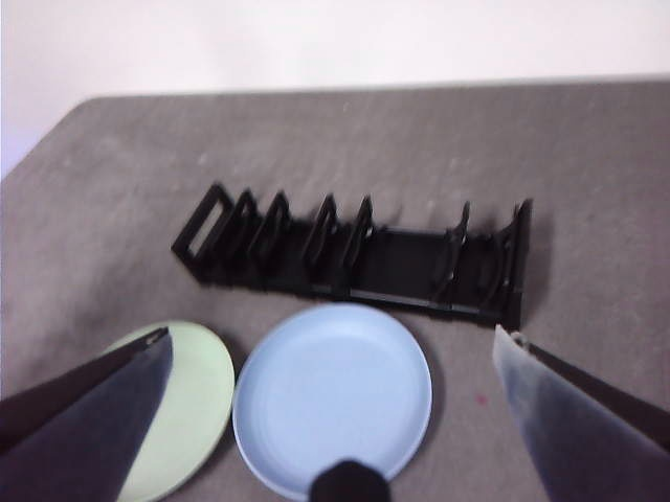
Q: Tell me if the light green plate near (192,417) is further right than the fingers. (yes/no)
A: no
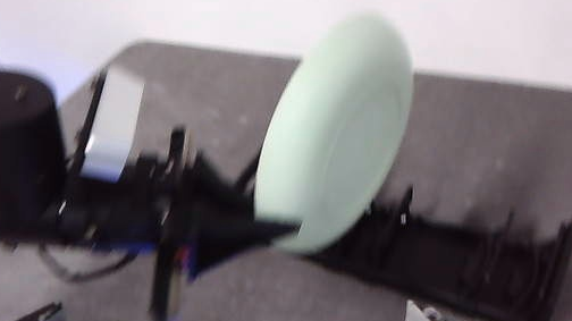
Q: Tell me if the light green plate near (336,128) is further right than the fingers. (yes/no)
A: yes
